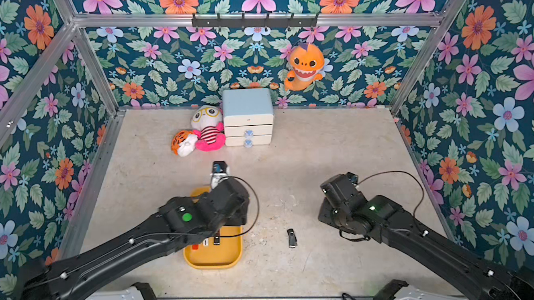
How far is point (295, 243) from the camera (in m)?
0.872
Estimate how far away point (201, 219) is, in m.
0.558
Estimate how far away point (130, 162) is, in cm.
106.2
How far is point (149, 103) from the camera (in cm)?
125.4
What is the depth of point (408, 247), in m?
0.528
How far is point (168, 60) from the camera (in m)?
1.094
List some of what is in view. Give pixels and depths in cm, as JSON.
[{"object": "black silver swivel usb drive", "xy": [292, 239], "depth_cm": 88.0}, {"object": "orange shark plush toy", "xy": [307, 64], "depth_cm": 98.8}, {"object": "orange tiger plush toy", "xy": [183, 141], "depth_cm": 103.6}, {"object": "pink owl plush toy", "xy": [209, 135], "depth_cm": 106.2}]
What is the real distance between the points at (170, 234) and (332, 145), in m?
0.794
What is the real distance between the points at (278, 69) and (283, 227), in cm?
57.9
